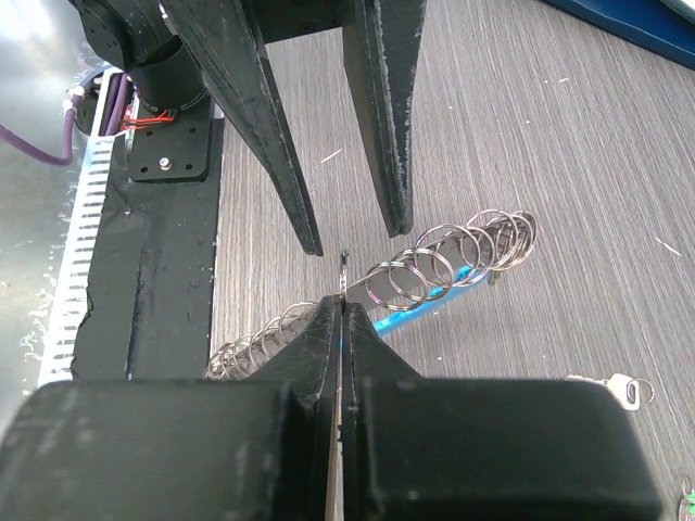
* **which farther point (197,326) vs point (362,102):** point (197,326)
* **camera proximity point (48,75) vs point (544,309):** point (544,309)
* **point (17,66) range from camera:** 43 cm
